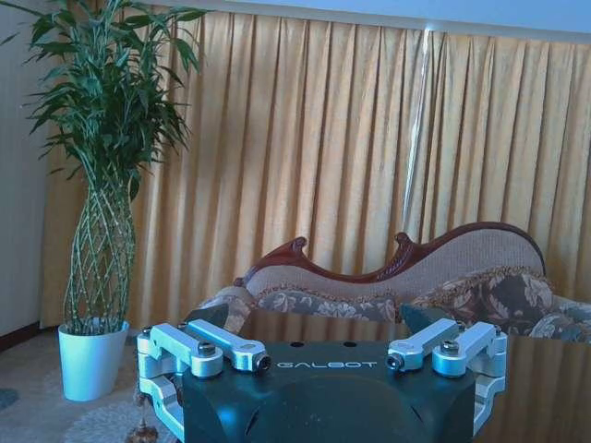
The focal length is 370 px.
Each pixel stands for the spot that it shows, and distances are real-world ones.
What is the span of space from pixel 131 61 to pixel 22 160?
1028 millimetres

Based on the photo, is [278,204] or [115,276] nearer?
[115,276]

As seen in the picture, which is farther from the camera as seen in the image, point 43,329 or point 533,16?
point 43,329

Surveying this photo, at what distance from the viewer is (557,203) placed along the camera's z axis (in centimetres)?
253.9

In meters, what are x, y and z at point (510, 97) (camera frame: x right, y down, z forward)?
(1.480, -0.896, 2.501)

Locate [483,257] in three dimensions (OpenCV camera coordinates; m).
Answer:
(0.987, 0.168, 1.915)

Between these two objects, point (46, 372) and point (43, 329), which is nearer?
point (46, 372)

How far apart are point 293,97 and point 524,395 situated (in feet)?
7.504

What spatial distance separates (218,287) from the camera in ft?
8.403

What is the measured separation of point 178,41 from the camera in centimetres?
202.1

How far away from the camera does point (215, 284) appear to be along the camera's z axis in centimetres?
256.0

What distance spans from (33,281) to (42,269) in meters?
0.096

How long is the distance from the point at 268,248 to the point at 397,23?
1738 millimetres

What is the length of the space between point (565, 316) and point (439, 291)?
508 millimetres

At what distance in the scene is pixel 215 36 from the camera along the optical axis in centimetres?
247.4

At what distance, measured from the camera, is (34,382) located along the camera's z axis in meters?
1.923

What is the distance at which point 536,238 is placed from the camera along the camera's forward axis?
2.520 metres

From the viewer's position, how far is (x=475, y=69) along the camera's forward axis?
249.6 centimetres

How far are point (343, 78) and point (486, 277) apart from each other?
1569 millimetres

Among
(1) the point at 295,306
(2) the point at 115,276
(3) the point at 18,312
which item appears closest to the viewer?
(1) the point at 295,306

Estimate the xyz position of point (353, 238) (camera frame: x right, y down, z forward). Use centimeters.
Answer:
(38.9, 8.5, 251.7)

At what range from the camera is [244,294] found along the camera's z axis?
181.6 centimetres

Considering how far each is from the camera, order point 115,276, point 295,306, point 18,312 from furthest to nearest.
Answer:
1. point 18,312
2. point 115,276
3. point 295,306
